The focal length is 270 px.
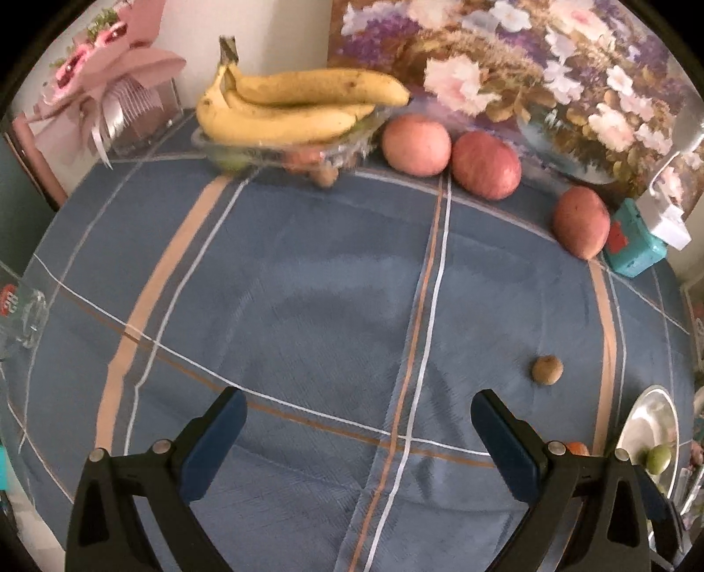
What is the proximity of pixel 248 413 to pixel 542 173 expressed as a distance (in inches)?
15.41

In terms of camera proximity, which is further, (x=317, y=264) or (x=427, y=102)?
(x=427, y=102)

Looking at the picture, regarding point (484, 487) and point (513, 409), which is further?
point (513, 409)

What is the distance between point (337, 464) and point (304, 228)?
6.88 inches

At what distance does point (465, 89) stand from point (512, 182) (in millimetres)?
117

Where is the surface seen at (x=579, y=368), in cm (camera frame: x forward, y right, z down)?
(17.3, 19.7, 5.2)

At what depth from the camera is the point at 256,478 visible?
0.135 metres

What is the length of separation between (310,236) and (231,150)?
123 millimetres

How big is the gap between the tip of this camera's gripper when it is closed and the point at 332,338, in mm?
49

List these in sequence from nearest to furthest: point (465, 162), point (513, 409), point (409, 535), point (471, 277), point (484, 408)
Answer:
point (484, 408)
point (409, 535)
point (513, 409)
point (471, 277)
point (465, 162)

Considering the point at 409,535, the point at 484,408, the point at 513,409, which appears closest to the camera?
the point at 484,408

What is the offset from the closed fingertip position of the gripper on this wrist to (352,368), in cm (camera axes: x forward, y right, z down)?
(3.7, -0.2, 0.3)

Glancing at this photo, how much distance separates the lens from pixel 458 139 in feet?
0.721

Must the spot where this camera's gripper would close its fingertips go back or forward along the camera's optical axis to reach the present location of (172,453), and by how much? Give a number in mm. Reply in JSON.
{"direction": "back", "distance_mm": 73}

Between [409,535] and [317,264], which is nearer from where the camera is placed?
[409,535]

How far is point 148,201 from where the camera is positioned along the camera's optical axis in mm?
222

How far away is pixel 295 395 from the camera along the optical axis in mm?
159

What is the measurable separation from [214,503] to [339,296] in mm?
169

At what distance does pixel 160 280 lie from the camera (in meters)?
0.184

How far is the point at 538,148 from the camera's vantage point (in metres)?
0.223

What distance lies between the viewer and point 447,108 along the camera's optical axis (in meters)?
0.227

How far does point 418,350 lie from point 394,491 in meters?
0.094

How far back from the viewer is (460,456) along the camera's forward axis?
148mm

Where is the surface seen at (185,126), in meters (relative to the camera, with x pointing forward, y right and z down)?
(0.294, -0.272, -0.291)

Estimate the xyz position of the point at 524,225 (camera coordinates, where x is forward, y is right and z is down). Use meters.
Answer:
(0.233, 0.176, -0.086)

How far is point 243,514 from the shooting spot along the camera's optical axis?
0.404ft

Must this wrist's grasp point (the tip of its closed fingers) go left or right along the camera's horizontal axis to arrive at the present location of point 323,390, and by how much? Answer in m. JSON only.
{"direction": "left", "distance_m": 0.020}
